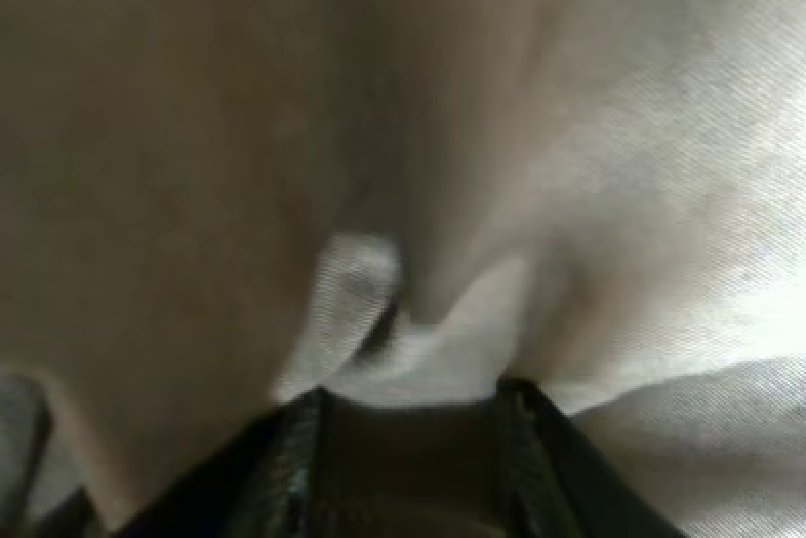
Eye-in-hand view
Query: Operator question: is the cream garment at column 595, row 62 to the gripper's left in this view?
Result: no
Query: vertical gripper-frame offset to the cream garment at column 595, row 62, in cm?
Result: up: 5.0 centimetres
